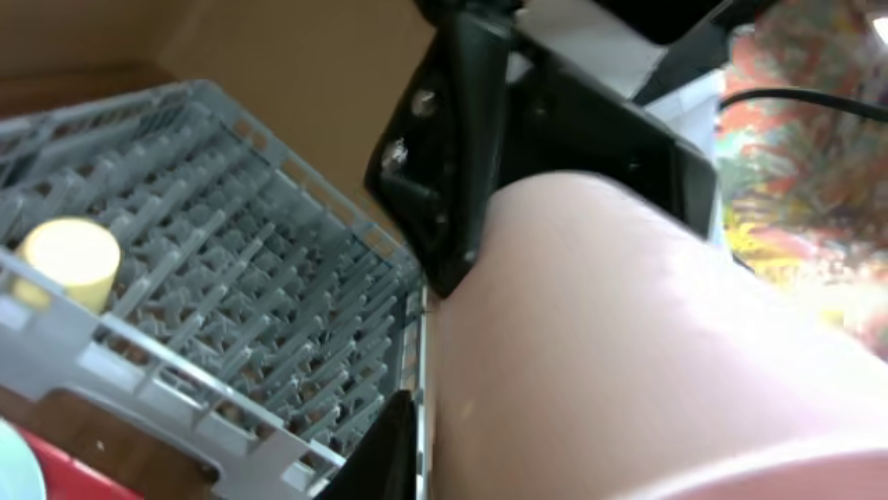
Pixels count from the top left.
how far left-right is the yellow cup seen at [70, 257] relative to the hand

10.8 inches left.

Forward gap along the gripper's pointing direction between gripper tips and the yellow cup seen at [70, 257]?

Roughly 8.6 inches.

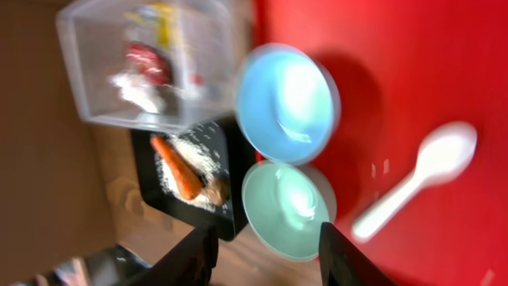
how far left-right is the red wrapper seen at [144, 59] relative to the hand

8.2 inches left.

Forward gap along the gripper's pointing direction between gripper tips and the red wrapper seen at [144, 59]?

Roughly 15.6 inches.

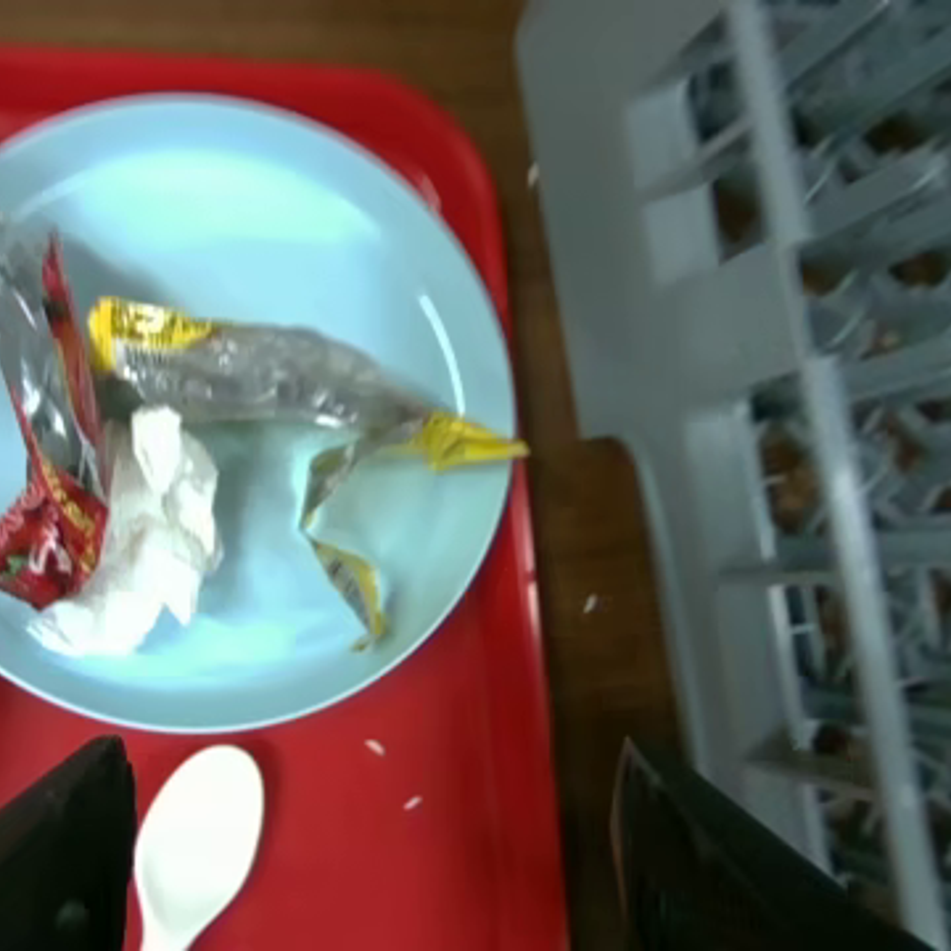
how far left-right is the dishwasher rack seen at [910, 476] relative to the hand

7.8 inches right.

Forward gap along the gripper's pointing direction between gripper tips and the silver-yellow wrapper seen at [289, 384]?

Roughly 5.5 inches.

